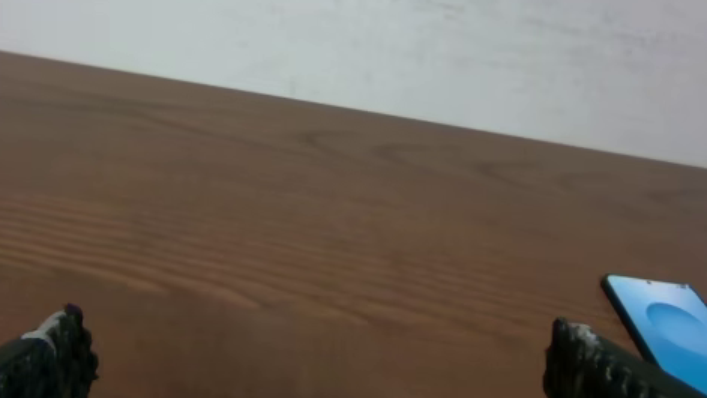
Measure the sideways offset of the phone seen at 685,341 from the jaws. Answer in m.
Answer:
Right by 0.253 metres.
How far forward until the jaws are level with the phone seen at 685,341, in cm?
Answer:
18.2 centimetres.
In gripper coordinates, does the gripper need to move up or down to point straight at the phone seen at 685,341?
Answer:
Down.
